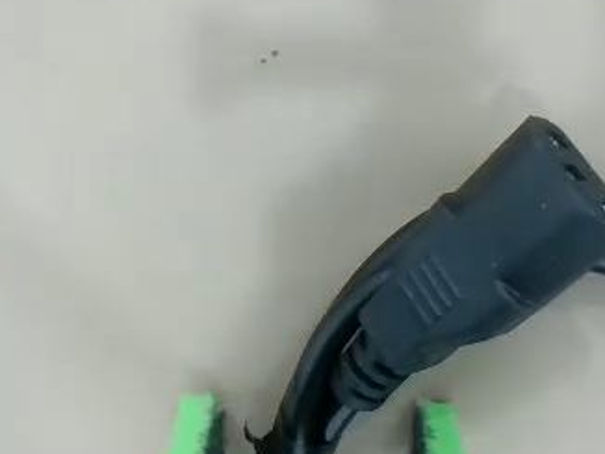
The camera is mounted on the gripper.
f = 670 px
Query: What gripper opening do I need for the plug at pixel x=533, y=217? (Unit: inches)
Result: 0.9
Query: How far is the plug at pixel x=533, y=217 from where the picture was taken? (Unit: inches)
Result: 3.7
